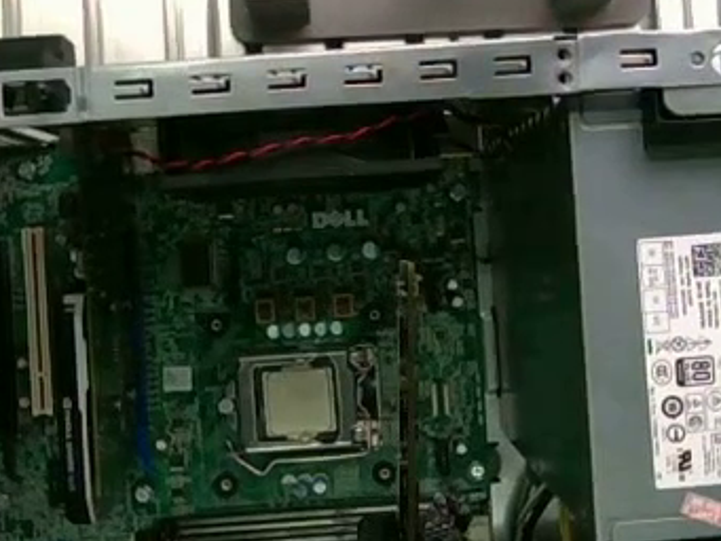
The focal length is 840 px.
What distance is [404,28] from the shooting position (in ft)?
1.328

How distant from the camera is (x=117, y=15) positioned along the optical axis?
403 mm

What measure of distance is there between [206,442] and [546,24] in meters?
0.261

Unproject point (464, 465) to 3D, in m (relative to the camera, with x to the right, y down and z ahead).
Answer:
(0.049, 0.092, 0.403)

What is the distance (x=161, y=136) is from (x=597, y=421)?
0.526 ft

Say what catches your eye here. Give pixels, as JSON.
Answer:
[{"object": "ram", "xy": [404, 381]}]

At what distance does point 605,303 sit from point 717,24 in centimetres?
22.9

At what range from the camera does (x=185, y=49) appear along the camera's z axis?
0.404m

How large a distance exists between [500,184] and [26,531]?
10.70 inches

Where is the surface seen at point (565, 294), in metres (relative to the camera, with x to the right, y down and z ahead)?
(0.067, 0.008, 0.276)

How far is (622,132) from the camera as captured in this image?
256mm

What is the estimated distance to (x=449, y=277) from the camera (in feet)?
1.309

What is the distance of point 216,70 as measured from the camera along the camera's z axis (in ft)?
0.780

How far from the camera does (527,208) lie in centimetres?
32.5

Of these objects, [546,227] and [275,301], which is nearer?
[546,227]

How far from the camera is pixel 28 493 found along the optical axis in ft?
1.296

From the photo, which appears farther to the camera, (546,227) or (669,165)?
(546,227)

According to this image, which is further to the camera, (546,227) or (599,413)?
(546,227)
